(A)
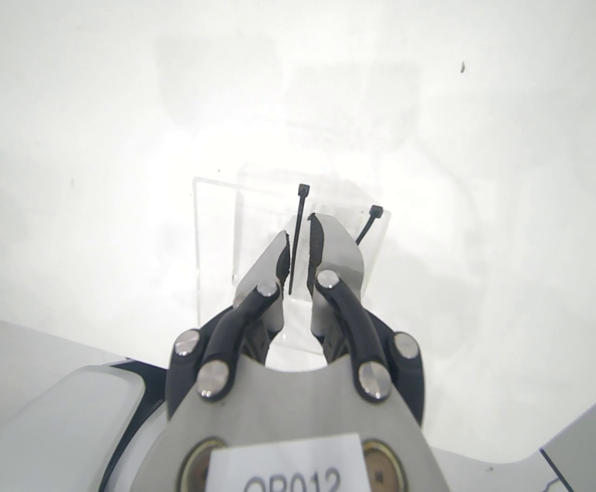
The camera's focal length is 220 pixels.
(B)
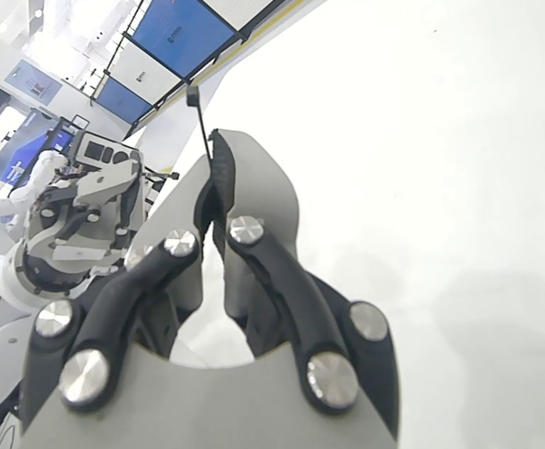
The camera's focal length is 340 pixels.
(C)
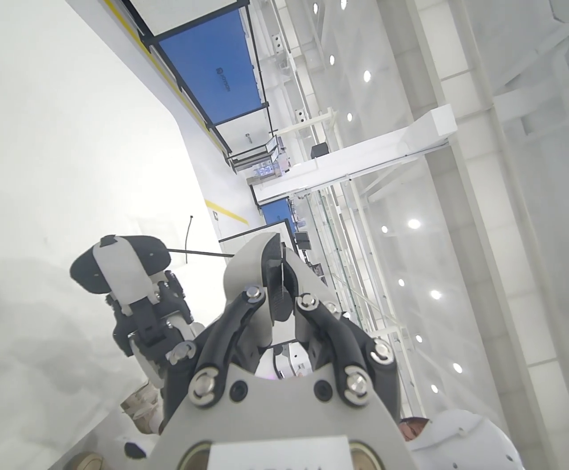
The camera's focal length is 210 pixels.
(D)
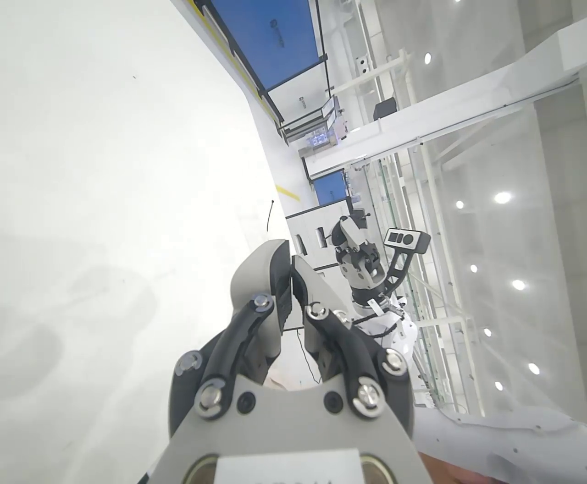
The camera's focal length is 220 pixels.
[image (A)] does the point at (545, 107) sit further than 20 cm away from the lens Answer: no
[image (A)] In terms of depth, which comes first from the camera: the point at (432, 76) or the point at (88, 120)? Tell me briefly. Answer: The point at (432, 76), it seems.
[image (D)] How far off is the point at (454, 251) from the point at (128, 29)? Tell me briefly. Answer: My estimate is 501.5 cm.
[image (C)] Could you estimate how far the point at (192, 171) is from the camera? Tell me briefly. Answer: I'd estimate 58.1 cm.
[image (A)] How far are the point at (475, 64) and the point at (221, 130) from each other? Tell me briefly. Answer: About 13.6 cm apart.
